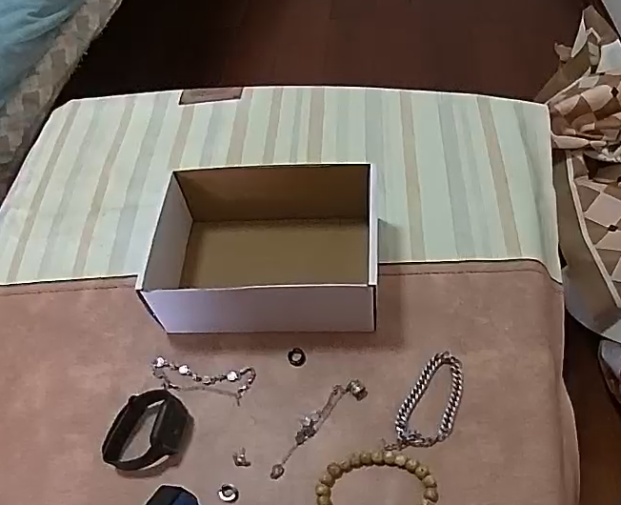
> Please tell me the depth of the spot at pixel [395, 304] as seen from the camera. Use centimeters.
About 48.4 centimeters
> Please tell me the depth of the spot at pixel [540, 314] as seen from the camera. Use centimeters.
About 46.3 centimeters
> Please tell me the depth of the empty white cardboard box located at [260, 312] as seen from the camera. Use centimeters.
About 45.0 centimeters
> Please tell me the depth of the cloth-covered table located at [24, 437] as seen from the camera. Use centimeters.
About 45.0 centimeters
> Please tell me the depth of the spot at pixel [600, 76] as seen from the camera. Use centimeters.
About 89.5 centimeters
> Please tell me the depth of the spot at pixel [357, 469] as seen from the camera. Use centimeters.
About 40.7 centimeters
